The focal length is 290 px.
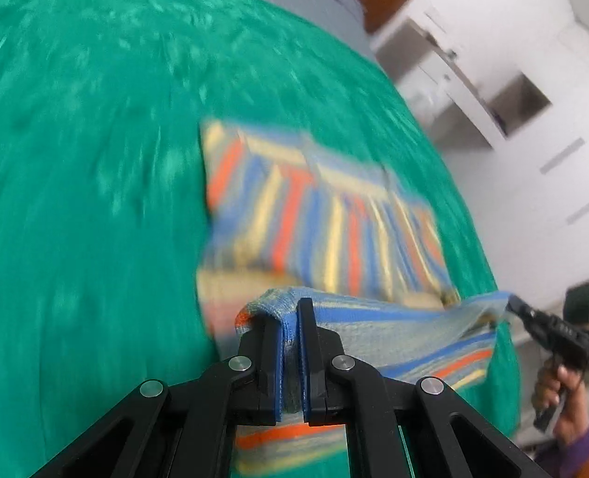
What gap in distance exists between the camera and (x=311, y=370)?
0.076 metres

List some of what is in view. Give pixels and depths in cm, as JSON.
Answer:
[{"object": "small striped knit garment", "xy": [328, 221], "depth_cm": 29.0}, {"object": "green bedspread", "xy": [58, 180], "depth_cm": 14.9}]

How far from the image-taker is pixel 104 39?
0.755 ft

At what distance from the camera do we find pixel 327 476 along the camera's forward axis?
0.158m

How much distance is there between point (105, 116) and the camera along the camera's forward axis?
0.635 feet

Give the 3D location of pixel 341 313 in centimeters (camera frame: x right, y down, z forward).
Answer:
(2.7, 4.3, 16.1)

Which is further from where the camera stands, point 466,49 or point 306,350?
point 466,49

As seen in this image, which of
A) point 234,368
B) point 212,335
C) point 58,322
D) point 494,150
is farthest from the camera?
point 494,150

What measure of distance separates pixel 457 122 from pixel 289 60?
258.7cm

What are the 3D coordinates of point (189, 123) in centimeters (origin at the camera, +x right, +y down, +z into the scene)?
(-10.0, -11.1, 24.8)

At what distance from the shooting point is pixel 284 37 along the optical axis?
0.530m

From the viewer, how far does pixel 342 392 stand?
69 mm

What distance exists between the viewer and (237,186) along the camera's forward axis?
24.1 centimetres

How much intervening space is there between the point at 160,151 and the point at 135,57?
157 millimetres

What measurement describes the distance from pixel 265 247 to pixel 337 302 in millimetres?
85

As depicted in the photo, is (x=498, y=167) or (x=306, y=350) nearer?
(x=306, y=350)

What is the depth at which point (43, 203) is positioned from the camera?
0.137m

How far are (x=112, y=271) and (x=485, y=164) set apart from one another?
2.713 m
